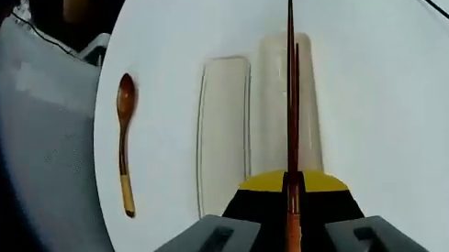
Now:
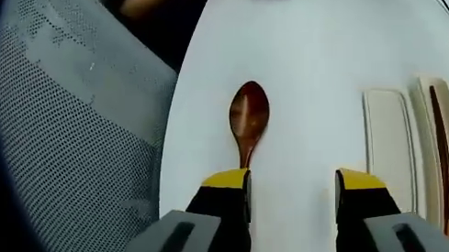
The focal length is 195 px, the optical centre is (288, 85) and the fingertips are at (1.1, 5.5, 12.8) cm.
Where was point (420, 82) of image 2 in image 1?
[263, 43]
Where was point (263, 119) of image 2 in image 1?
[132, 101]
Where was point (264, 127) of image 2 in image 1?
[133, 107]
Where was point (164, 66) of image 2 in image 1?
[91, 67]
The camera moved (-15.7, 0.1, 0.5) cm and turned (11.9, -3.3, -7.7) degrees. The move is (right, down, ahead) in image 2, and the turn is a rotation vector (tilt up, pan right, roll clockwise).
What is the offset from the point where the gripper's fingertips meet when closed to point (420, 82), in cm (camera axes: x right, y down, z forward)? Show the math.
Same point in image 1: (263, 43)
Lens distortion: too large to triangulate
Depth by eye ≈ 19.7 cm
Right of the camera ≈ 15.9 cm
Down from the camera ≈ -0.4 cm
Offset = (right, down, depth) - fingertips = (15.9, -0.4, 19.7) - (1.1, 5.5, 12.8) = (14.8, -5.9, 6.9) cm
Would the fingertips close on that exact spot? no
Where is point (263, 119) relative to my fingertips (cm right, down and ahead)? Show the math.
Same point in image 1: (132, 101)
Lens distortion: too large to triangulate
Depth by eye ≈ 17.8 cm
Right of the camera = (x - centre x) × depth / focal length = (263 - 288) × 17.8 / 195 = -2.3 cm
Down from the camera = (y - centre y) × depth / focal length = (119 - 85) × 17.8 / 195 = 3.1 cm
Offset = (right, down, depth) - fingertips = (-2.3, 3.1, 17.8) - (1.1, 5.5, 12.8) = (-3.4, -2.4, 5.0) cm
Would the fingertips close on that exact spot? no
